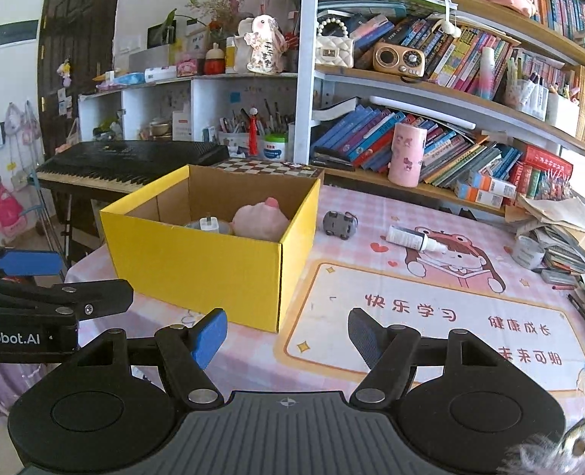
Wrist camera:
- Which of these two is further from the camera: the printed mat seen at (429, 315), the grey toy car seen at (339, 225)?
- the grey toy car
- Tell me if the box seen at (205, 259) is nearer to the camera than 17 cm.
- nope
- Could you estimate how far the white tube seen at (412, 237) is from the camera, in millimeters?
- 476 mm
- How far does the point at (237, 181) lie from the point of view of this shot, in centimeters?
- 45.5 cm
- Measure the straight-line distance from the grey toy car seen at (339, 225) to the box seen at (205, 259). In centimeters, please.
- 28.6 cm
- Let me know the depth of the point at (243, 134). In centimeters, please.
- 92.9 cm
